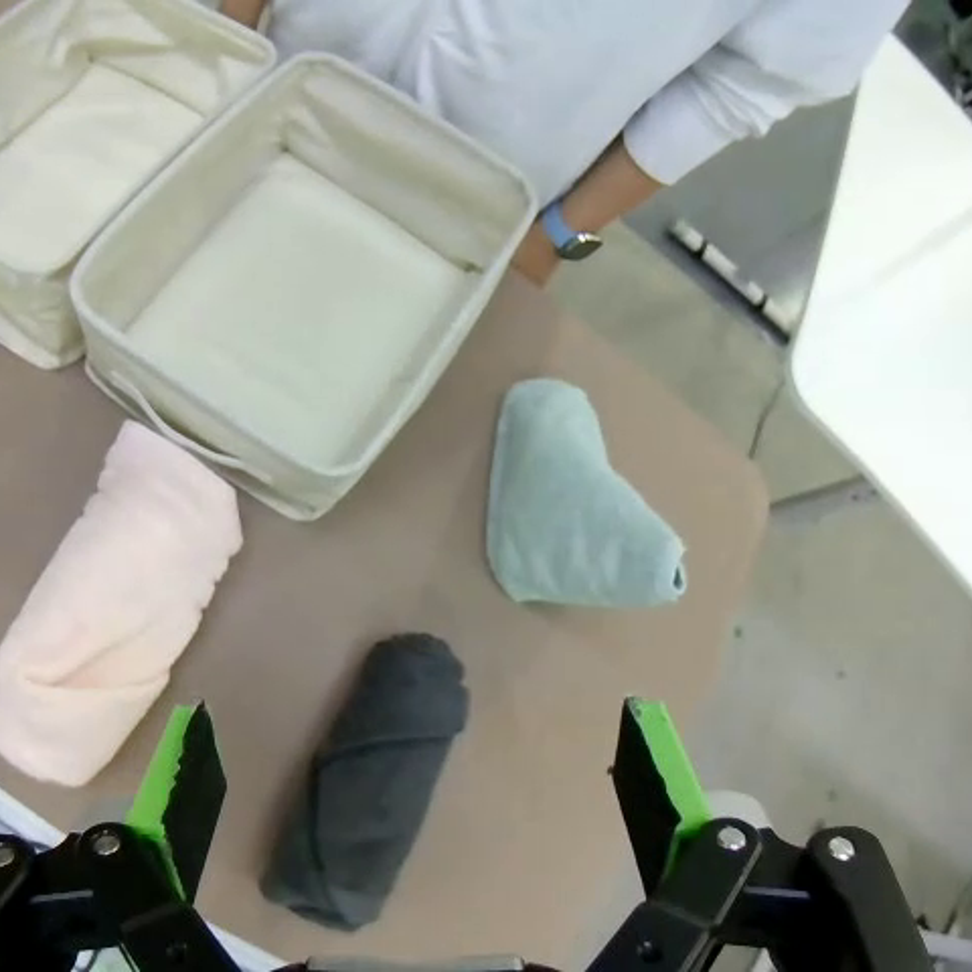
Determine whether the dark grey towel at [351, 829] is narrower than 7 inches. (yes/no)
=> yes
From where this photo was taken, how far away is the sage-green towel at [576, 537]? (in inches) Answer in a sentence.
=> The scene depth at the sage-green towel at [576, 537] is 18.7 inches.
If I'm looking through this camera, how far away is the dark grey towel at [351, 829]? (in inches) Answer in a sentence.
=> The distance from the camera to the dark grey towel at [351, 829] is 17.3 inches.
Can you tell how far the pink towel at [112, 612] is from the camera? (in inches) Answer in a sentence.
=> The pink towel at [112, 612] appears at a camera distance of 16.6 inches.
